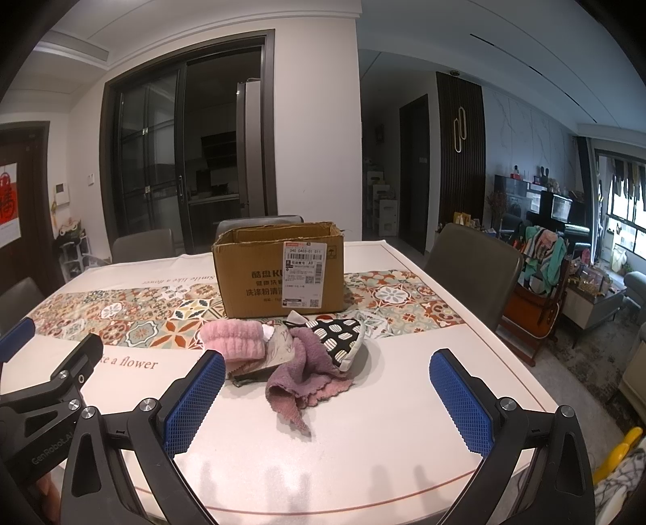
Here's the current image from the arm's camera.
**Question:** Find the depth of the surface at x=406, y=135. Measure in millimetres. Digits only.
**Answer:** 3057

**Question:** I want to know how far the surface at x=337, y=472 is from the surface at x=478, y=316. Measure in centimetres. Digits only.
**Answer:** 45

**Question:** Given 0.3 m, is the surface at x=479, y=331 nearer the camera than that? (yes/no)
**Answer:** no

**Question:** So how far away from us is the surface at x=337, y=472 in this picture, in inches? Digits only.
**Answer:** 8

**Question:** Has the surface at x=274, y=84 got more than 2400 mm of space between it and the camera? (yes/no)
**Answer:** no

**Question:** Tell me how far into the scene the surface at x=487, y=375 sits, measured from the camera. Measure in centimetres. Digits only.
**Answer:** 30

